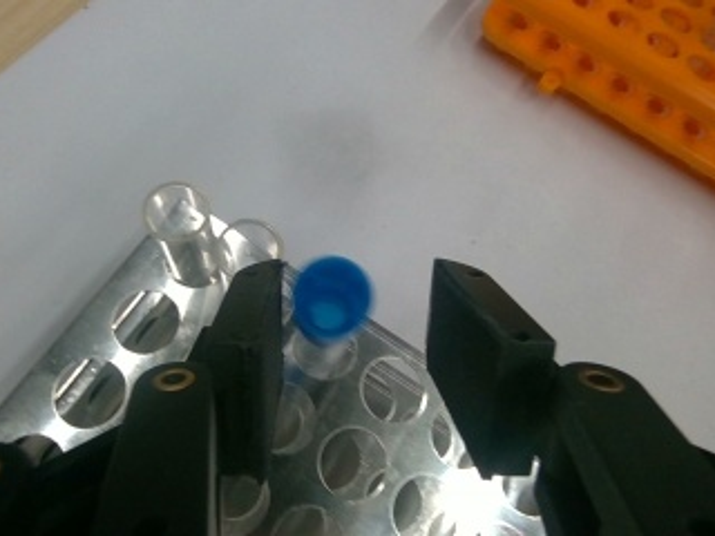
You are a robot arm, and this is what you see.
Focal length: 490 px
Locate a metal rack and estimate the distance from the camera (cm).
=> column 117, row 369, 12.7 cm
Give a pixel on the blue-capped tube, and its distance along the optical axis in cm.
=> column 331, row 302, 9.7 cm
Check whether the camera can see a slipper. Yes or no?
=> no
